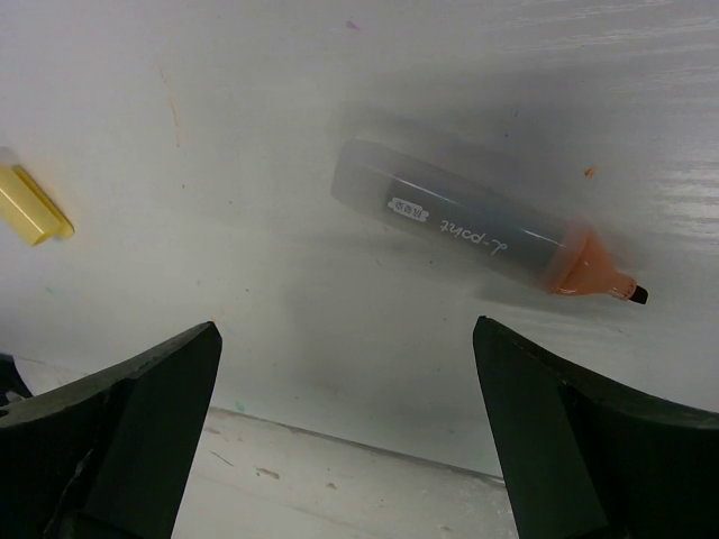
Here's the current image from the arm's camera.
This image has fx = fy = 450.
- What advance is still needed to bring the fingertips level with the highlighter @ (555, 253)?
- 1.5 centimetres
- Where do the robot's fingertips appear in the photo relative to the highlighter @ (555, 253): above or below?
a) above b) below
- b
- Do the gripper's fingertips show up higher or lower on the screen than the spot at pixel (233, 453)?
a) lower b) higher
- b
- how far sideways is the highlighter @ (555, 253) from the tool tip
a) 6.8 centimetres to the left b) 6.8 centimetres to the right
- b
